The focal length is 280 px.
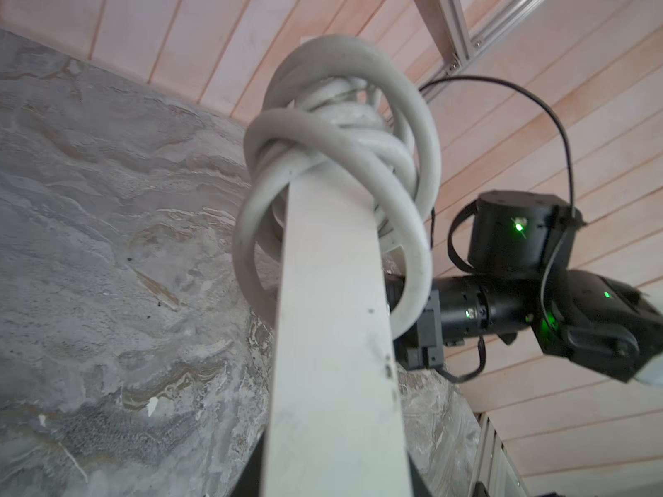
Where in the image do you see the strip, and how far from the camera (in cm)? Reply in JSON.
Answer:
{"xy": [333, 344], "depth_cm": 6.3}

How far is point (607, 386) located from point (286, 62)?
817mm

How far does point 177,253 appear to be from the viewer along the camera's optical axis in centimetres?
29.1

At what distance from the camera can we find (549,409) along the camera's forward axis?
24.65 inches

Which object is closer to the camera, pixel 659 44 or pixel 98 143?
pixel 98 143

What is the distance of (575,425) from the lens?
60.5 cm

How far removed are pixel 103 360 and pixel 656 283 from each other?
0.855m

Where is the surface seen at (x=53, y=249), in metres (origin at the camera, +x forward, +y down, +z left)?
(0.216, 0.001, 0.219)

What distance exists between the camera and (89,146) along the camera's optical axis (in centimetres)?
27.9

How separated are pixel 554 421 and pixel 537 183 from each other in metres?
0.498

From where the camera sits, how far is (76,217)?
0.239 metres

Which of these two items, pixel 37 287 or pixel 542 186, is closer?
pixel 37 287

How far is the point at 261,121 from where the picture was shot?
84 millimetres

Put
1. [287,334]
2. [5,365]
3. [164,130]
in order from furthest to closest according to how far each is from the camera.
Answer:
[164,130] > [5,365] > [287,334]

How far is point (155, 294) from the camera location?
25.5 centimetres

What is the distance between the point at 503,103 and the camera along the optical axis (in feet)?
2.115

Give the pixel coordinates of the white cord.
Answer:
(346, 141)

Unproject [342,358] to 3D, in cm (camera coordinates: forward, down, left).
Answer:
(6.2, 2.3, -0.2)

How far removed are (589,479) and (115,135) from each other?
102.6cm
